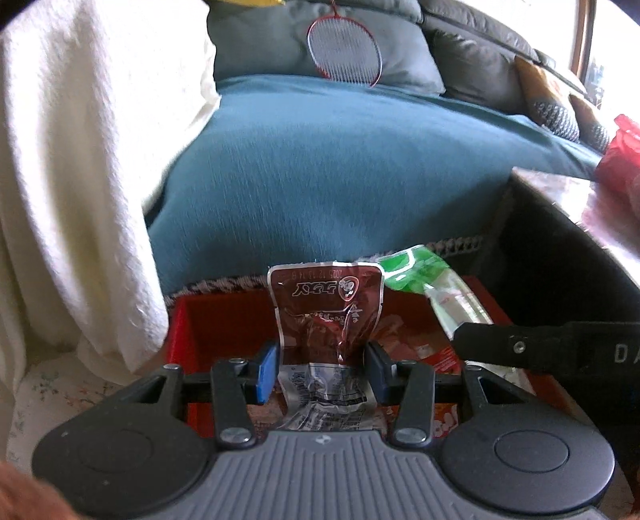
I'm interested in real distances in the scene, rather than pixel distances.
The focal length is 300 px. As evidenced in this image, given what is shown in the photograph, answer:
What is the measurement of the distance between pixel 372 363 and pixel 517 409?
0.233 feet

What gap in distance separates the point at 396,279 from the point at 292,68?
0.627 meters

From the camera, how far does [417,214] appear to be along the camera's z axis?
0.819ft

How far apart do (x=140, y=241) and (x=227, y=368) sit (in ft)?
0.345

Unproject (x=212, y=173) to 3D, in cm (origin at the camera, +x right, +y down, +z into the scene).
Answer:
(-8.2, -7.8, 20.1)

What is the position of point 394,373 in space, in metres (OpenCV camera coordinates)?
(0.027, 0.036, 0.105)

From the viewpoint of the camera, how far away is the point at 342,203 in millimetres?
219

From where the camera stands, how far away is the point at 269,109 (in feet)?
1.027

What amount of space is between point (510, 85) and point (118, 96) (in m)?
1.302

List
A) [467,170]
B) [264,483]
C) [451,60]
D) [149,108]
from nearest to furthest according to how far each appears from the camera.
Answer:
[264,483], [149,108], [467,170], [451,60]

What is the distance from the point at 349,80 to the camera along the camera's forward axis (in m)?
0.602

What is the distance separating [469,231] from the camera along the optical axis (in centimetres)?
29.7

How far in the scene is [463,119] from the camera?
0.424 metres

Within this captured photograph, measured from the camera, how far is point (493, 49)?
0.795m

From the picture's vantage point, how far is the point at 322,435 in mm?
61

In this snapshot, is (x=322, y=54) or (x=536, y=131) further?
(x=322, y=54)

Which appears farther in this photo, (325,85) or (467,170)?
(325,85)

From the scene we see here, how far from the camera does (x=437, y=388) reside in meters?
0.090

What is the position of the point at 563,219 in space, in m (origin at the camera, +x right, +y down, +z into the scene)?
(0.236, -0.057, 0.217)

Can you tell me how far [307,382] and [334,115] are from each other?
276mm

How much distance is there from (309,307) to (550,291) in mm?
284

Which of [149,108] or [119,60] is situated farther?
[149,108]

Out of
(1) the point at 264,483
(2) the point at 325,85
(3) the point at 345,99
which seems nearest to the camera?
(1) the point at 264,483
